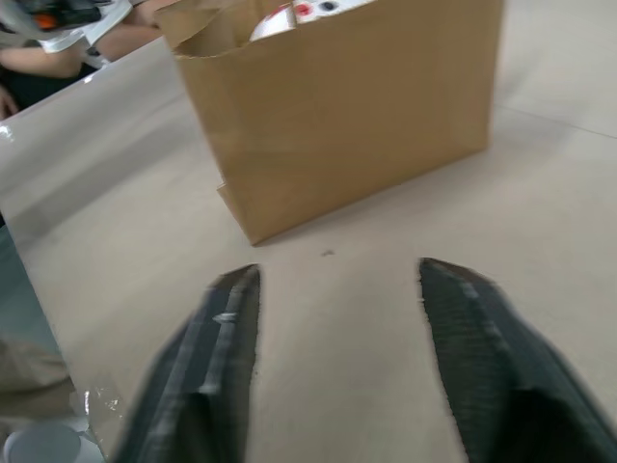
please estimate depth for the surface at (469,442)
[meters] Roughly is fine. -> It's roughly 0.07 m from the lens.
I want to know how far the surface at (110,127) is from the surface at (272,221). [meters] Roughly is fine. -> The distance is about 0.31 m.
Guess how far the surface at (471,288) is from the lens. [meters] Roughly is fine. -> Approximately 0.08 m.
